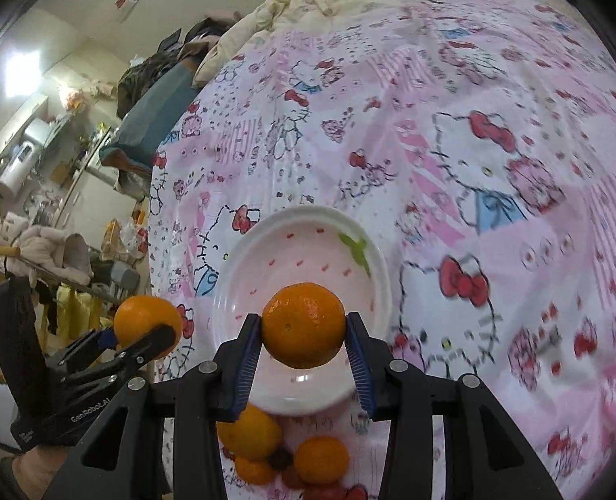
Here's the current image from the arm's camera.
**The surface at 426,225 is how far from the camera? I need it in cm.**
18.9 centimeters

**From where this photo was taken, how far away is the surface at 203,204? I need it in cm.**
35.8 centimeters

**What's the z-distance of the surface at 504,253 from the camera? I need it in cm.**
14.8 centimeters

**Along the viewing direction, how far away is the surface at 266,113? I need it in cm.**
38.1 centimeters

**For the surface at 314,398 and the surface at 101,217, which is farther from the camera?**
the surface at 101,217

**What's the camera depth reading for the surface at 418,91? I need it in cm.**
24.2 centimeters

